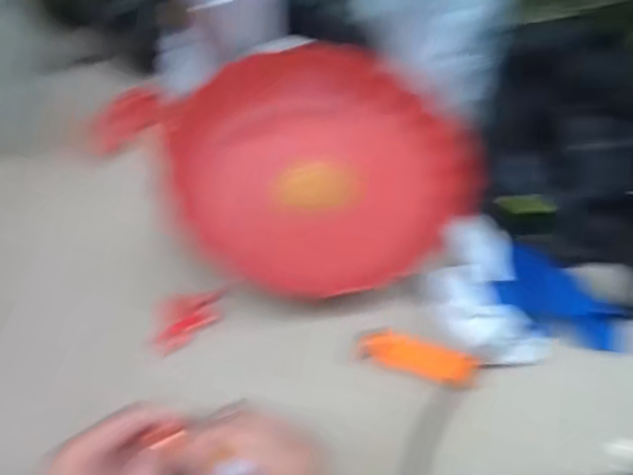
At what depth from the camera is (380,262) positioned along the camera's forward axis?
1.331 ft

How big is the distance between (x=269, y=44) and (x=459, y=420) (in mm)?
372

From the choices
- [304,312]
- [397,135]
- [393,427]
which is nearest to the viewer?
[393,427]

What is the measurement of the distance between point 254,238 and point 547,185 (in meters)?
0.241

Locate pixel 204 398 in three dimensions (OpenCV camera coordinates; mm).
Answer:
(-77, 111, 341)

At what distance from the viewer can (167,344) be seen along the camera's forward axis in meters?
0.362

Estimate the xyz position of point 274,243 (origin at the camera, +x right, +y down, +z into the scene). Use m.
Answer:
(-0.034, 0.005, 0.402)

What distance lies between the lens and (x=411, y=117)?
0.448 metres

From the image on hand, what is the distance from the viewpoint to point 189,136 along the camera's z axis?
38.7cm

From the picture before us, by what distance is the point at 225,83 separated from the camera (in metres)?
0.424

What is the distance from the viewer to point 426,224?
41.6 cm

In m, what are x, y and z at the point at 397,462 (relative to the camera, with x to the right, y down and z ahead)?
(0.055, 0.154, 0.339)

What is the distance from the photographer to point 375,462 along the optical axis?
0.337m

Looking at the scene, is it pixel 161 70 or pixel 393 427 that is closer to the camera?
pixel 393 427

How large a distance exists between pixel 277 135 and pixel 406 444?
263mm

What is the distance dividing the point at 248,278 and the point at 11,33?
0.909ft

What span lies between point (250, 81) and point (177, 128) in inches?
3.53

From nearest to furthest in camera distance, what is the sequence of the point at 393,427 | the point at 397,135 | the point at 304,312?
1. the point at 393,427
2. the point at 304,312
3. the point at 397,135

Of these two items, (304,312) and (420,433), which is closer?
(420,433)

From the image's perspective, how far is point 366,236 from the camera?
41.5 cm

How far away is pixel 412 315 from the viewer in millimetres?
384

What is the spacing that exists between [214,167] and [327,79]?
0.145 m

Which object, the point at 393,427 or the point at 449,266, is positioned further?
the point at 449,266
